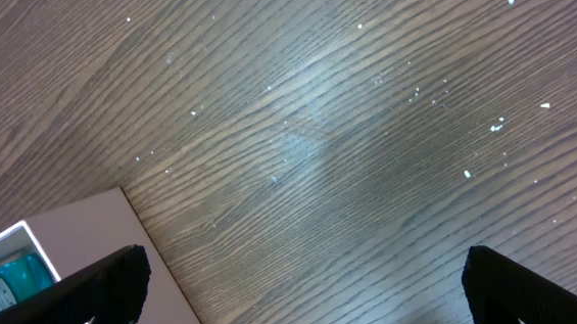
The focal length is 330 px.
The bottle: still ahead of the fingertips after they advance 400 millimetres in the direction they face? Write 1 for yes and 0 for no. 0
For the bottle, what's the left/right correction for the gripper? Close to 287 millimetres to the left.
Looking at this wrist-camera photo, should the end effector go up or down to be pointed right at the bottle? Nudge it down.
